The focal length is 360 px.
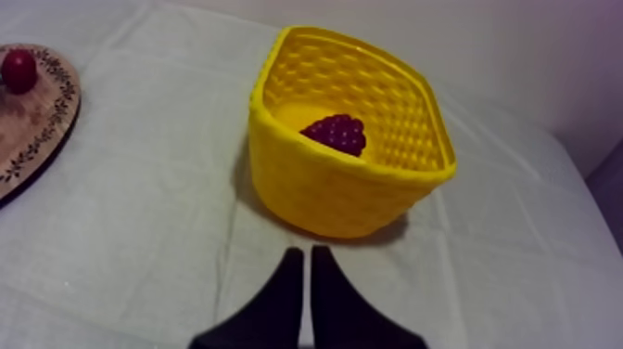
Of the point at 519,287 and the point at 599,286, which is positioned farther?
the point at 599,286

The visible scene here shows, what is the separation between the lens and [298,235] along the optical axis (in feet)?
1.06

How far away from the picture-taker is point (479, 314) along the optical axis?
0.32 m

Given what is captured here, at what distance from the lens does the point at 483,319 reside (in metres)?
0.32

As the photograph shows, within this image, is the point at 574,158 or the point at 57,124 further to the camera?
the point at 574,158

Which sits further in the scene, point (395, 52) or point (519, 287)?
point (395, 52)

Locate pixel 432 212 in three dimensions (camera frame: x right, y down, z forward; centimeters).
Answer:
(12.8, 4.2, 40.1)

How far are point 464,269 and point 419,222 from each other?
0.07 m

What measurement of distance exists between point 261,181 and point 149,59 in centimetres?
27.4

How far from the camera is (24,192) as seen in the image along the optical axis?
24.3 cm

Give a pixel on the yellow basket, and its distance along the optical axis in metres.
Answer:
(352, 190), 0.262 metres

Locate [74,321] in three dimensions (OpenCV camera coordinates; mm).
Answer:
(-177, 104, 198)

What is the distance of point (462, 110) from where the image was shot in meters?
0.61

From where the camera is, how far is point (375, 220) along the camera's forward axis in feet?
0.98

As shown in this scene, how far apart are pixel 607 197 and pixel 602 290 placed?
1.653 ft

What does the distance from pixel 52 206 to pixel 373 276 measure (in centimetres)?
29.5

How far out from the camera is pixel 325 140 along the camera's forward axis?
36.0cm

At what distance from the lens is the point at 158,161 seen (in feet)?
1.06
